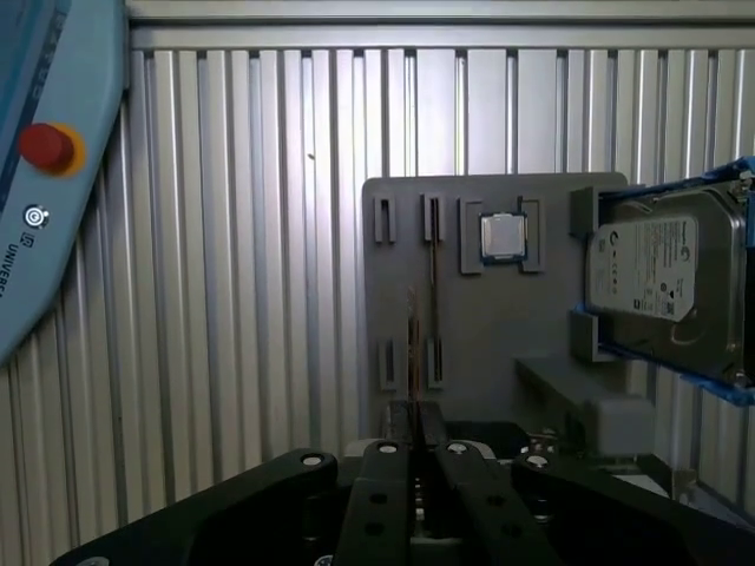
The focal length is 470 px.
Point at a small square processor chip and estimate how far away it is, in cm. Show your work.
Location: (504, 236)
Edges: (503, 212), (503, 260)
Apparent span = 260 − 212 = 48 px
Actual span ≈ 3.5 cm
Distance from the camera = focal length × actual span / apparent span = 470 × 3.5 / 48 = 34.3 cm
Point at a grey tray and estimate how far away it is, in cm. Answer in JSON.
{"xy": [473, 320], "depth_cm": 35.8}
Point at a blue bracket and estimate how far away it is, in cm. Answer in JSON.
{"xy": [719, 389], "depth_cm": 22.7}
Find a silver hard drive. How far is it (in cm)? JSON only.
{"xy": [660, 276], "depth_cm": 26.4}
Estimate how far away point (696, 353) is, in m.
0.24
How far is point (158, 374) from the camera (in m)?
0.37
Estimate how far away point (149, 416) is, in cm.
36.8
